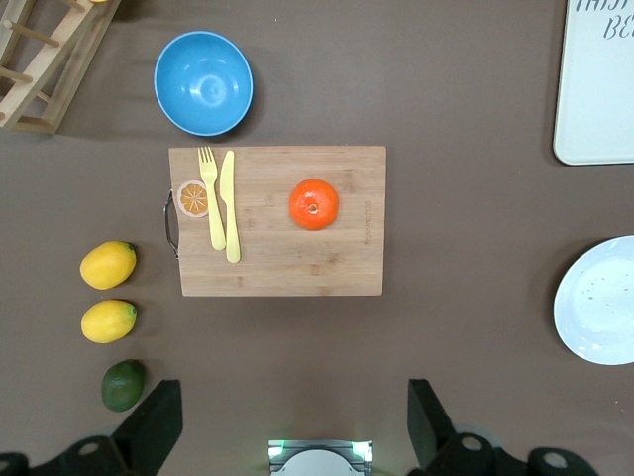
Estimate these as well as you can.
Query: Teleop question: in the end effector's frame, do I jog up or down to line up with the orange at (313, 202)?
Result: up
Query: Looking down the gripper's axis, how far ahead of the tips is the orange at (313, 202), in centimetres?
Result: about 39.0 centimetres
